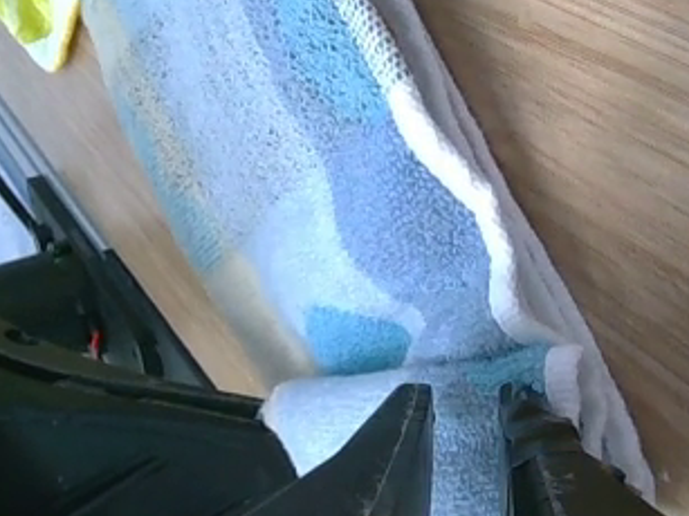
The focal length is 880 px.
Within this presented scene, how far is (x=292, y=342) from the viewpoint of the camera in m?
0.222

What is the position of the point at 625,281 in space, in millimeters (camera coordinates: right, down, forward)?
(44, 4, 135)

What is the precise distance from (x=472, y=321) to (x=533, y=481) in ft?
0.190

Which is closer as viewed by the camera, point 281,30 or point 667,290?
point 667,290

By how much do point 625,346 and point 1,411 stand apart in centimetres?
14.4

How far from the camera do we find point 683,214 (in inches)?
4.71

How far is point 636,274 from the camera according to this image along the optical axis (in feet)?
0.433

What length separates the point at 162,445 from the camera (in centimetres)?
22.2

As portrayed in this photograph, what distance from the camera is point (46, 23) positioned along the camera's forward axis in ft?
1.378

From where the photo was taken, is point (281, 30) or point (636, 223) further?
point (281, 30)

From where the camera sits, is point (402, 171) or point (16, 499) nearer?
point (402, 171)

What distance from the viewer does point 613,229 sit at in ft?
0.439

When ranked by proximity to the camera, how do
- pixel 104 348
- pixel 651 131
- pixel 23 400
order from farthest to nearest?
pixel 104 348, pixel 23 400, pixel 651 131

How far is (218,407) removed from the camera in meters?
0.233

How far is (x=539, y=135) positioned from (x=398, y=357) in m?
0.060

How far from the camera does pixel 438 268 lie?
0.162 m

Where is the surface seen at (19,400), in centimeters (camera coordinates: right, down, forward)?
(-7.5, 3.3, 21.6)

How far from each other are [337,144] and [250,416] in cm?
8.8

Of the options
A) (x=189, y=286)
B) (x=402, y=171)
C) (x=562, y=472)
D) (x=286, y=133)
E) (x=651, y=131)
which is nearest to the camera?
(x=562, y=472)

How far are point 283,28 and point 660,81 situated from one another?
0.280ft

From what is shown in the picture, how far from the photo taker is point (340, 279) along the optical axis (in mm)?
190

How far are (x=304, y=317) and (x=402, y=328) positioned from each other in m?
0.039

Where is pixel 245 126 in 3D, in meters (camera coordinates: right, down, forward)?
(-0.021, -0.029, 0.205)
